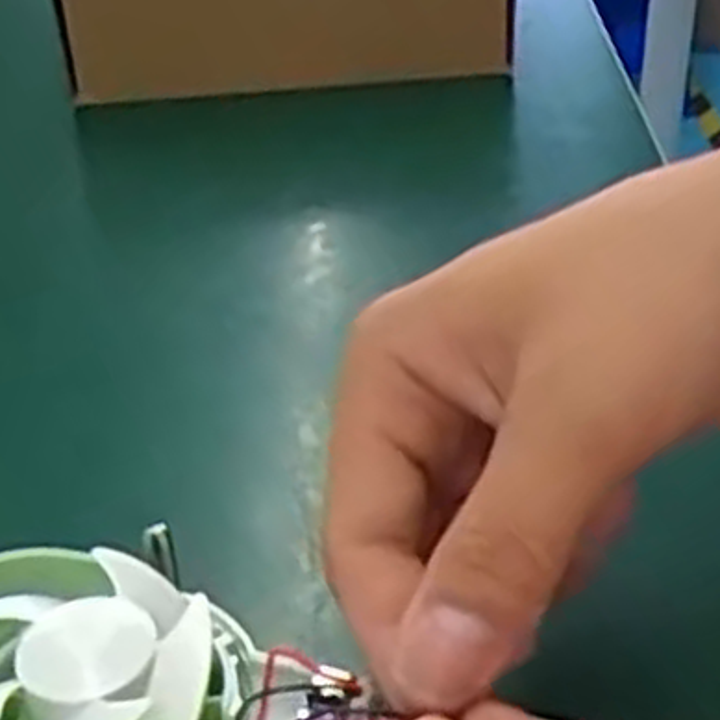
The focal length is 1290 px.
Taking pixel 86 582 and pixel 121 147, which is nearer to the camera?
pixel 86 582

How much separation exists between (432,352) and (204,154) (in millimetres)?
360

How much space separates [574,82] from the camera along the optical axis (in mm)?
624

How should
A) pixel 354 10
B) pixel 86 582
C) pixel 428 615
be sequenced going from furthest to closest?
pixel 354 10
pixel 86 582
pixel 428 615

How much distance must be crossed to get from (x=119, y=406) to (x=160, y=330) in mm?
45

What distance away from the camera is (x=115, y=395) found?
24.79 inches

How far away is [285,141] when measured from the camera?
59.5cm

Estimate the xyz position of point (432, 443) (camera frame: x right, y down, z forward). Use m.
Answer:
(0.014, 0.016, 0.257)

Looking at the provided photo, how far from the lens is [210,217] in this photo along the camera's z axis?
58.5cm

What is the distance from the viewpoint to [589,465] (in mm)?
226

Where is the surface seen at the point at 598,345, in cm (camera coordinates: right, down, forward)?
(4.3, -0.3, 22.9)

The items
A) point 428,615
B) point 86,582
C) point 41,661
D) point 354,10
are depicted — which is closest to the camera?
point 428,615

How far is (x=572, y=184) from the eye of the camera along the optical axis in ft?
2.12

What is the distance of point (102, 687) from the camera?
0.25 metres

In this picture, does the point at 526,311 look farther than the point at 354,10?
No

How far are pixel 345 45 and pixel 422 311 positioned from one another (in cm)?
35.6

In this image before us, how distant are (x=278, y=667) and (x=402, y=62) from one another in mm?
385

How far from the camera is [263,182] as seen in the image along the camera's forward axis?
23.27 inches

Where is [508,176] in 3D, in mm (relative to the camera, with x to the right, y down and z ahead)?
(73, -90, 630)

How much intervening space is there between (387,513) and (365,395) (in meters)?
0.02

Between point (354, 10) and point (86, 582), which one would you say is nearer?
point (86, 582)

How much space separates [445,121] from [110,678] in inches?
16.11

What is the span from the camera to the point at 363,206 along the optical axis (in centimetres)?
61.6
